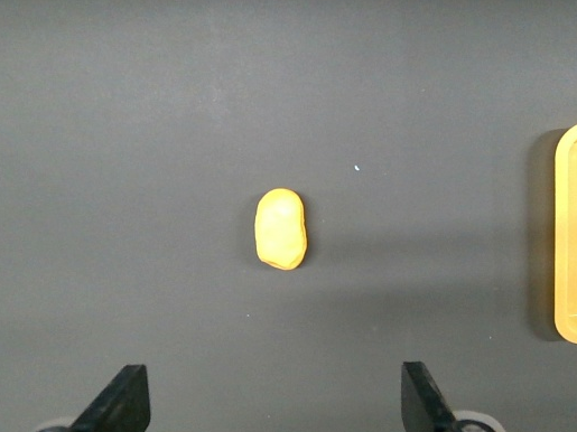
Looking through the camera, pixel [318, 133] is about 50.3 cm away.
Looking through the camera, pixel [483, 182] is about 50.2 cm away.
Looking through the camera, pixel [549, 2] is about 46.9 cm away.
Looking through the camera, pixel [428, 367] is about 54.2 cm away.
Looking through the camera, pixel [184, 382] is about 55.9 cm away.
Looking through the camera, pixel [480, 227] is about 51.1 cm away.
